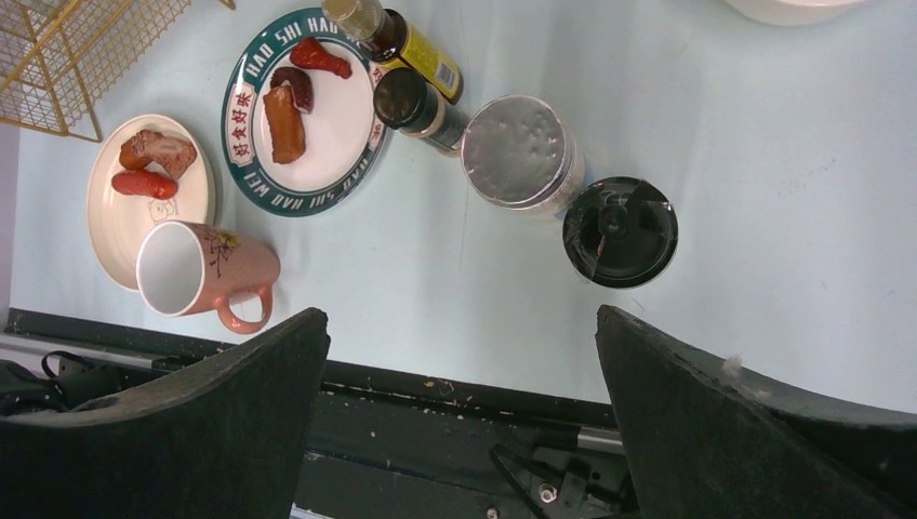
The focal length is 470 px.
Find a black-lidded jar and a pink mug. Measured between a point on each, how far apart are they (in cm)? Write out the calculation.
Black-lidded jar: pixel (415, 112), depth ≈ 30.7 cm
Pink mug: pixel (204, 267), depth ≈ 37.6 cm
Difference in the image plane ≈ 20.6 cm
Depth difference = 37.6 - 30.7 = 6.9 cm
Straight-line distance = √(difference in the image plane² + depth difference²) = √(20.6² + 6.9²) = 21.7 cm
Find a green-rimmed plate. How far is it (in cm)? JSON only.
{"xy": [294, 189], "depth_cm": 46.1}
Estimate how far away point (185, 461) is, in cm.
7.3
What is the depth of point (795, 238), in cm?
31.7
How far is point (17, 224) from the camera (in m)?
0.647
